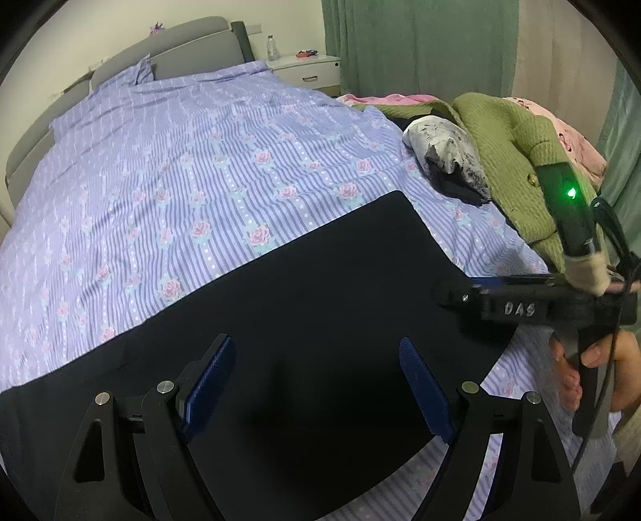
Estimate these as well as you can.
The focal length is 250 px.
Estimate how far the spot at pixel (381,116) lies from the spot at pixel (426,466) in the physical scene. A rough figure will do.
About 46 centimetres
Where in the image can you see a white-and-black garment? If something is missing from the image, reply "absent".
(440,144)
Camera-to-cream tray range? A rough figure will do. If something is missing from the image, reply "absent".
absent
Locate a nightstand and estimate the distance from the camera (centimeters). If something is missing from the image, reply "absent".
(308,67), 116 centimetres
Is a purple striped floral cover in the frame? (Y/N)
Y
